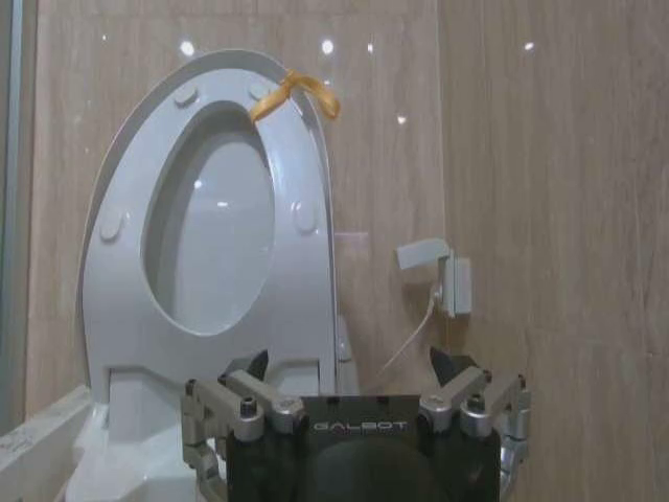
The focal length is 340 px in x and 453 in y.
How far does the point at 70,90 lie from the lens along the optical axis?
2.868 feet

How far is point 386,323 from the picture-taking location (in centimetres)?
80.5

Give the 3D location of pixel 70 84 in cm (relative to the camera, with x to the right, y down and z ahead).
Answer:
(-69.5, -33.3, 87.7)

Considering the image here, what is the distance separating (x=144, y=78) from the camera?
88.1cm

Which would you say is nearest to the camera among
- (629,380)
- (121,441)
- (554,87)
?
(629,380)

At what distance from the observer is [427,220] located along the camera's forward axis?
81.5cm

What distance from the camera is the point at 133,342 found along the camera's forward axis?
49.0 centimetres

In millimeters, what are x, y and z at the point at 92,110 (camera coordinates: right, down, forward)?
(-631, -279, 867)

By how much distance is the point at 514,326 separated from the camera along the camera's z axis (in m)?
0.503

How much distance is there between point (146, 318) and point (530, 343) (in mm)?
540

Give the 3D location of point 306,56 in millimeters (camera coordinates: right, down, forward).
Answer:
(-80, -390, 889)

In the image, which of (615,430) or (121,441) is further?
(121,441)

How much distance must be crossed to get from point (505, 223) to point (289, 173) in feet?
1.119

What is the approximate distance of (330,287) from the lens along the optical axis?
475mm

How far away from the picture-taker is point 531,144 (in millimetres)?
450

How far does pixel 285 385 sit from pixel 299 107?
0.346 metres

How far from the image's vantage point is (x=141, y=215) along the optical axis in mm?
525

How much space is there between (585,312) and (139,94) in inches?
39.44

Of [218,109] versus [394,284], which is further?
[394,284]

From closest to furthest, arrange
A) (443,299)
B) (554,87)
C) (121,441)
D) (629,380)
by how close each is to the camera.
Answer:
(629,380) → (554,87) → (121,441) → (443,299)

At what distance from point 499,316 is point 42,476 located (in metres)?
0.681

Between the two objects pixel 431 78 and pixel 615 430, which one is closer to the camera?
pixel 615 430

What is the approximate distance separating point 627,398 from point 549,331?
0.117 m
